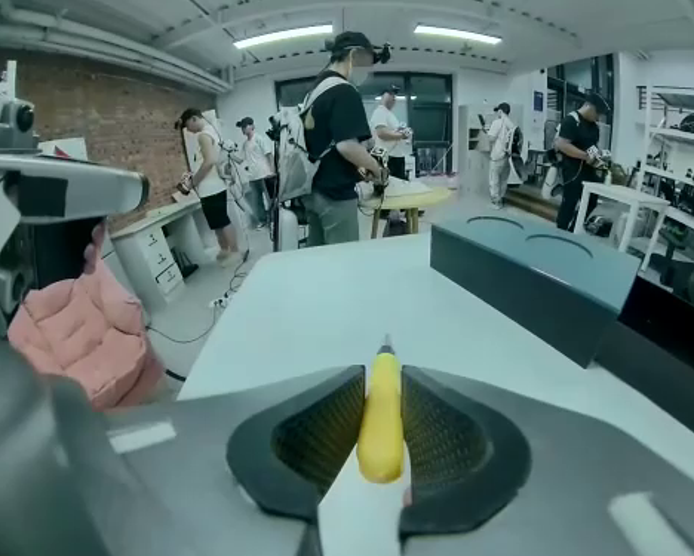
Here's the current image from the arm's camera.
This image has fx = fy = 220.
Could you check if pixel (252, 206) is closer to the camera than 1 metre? no
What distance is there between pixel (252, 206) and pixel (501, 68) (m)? 5.62 metres
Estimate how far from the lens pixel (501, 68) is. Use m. 2.80 metres
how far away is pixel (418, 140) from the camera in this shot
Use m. 4.13 metres
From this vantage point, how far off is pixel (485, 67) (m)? 2.87 metres
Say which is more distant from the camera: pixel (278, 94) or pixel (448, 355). pixel (278, 94)
